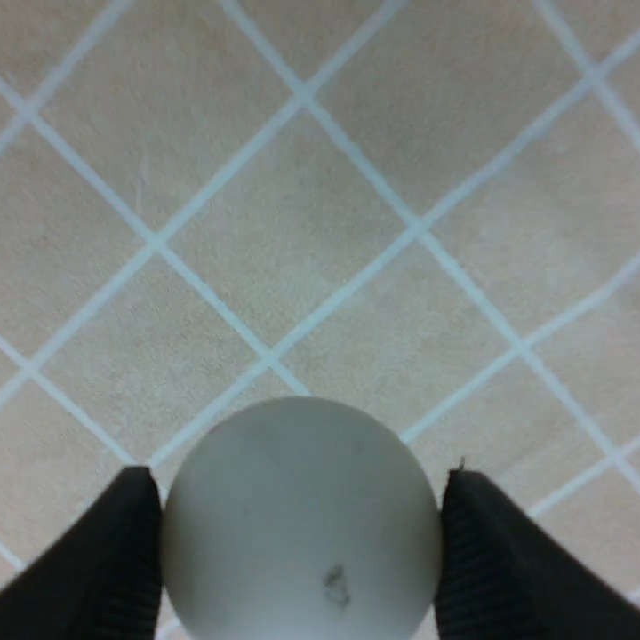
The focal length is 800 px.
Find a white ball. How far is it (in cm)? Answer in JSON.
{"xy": [301, 527], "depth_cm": 9.4}
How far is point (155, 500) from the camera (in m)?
0.109
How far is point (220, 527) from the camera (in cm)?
9.7
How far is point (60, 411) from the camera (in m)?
0.201
